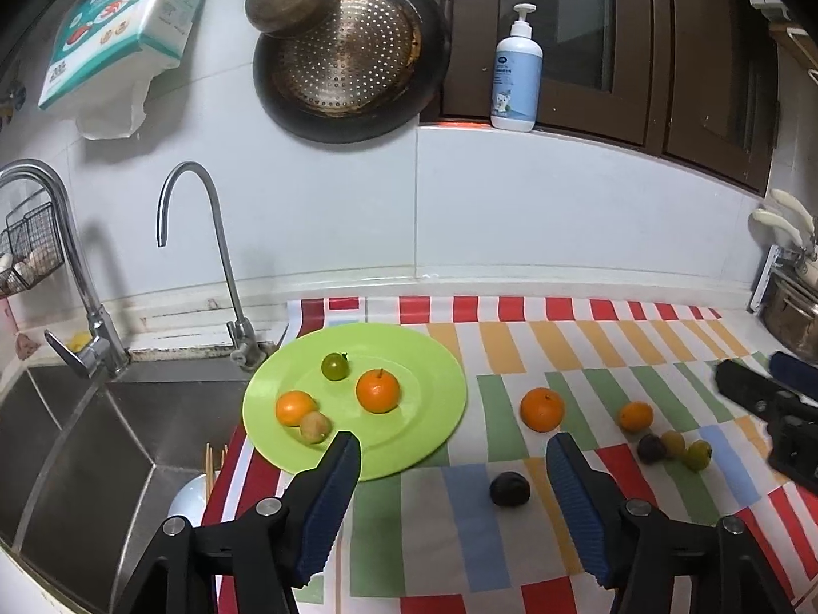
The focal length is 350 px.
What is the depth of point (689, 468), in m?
0.269
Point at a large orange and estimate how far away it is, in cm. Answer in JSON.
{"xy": [541, 412], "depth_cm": 30.0}
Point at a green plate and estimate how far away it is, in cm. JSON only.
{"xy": [398, 438], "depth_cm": 28.7}
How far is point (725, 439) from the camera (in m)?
0.295
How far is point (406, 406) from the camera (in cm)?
32.5
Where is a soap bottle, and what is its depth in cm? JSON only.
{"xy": [519, 56], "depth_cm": 31.3}
